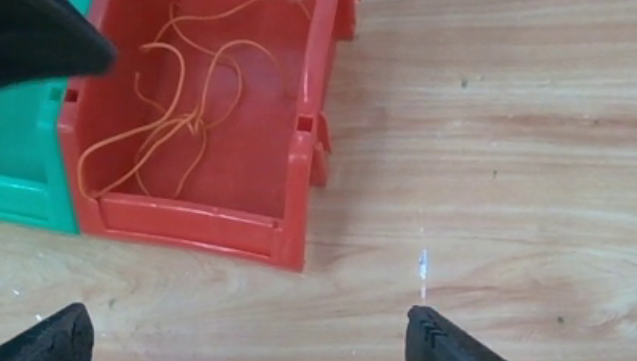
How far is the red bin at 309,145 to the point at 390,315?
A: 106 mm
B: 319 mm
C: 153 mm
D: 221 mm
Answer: A: 106 mm
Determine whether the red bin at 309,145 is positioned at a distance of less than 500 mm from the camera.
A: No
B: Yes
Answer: B: Yes
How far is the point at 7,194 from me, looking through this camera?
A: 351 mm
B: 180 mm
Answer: A: 351 mm
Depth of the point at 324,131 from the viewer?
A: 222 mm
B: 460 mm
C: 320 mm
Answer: C: 320 mm
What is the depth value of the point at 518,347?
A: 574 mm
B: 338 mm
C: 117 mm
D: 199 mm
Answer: B: 338 mm
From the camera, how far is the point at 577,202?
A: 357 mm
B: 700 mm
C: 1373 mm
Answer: A: 357 mm
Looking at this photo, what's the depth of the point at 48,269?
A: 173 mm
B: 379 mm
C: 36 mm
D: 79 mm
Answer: B: 379 mm
